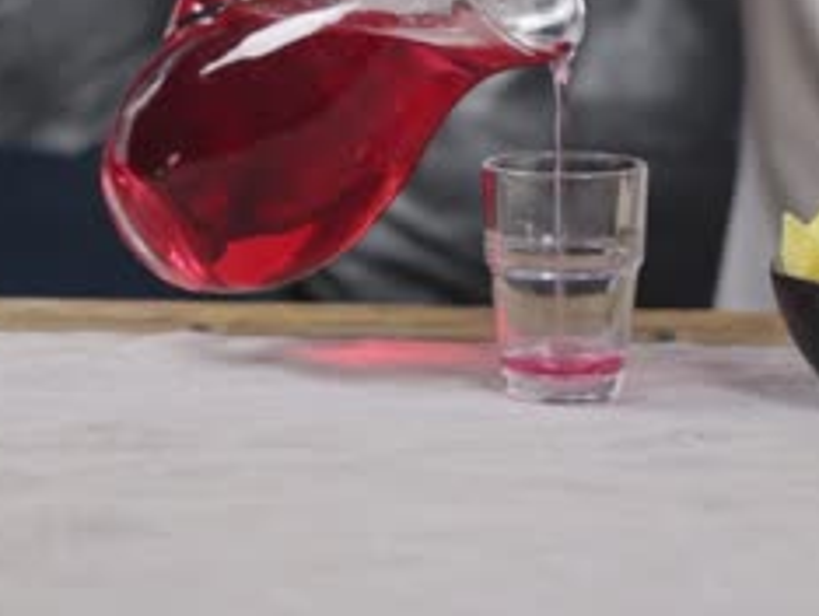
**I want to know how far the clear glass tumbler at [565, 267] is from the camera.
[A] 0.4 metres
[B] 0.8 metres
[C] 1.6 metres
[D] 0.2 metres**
C

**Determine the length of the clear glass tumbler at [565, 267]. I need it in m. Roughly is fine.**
0.1 metres

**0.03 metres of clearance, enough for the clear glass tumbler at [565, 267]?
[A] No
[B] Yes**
A

